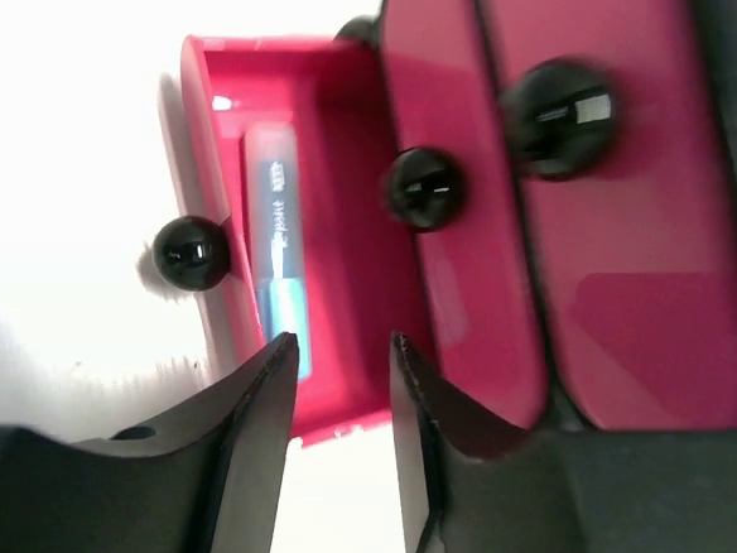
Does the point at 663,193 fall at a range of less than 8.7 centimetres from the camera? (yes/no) no
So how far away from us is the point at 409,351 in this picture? 12.7 centimetres
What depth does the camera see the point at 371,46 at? 22.2 centimetres
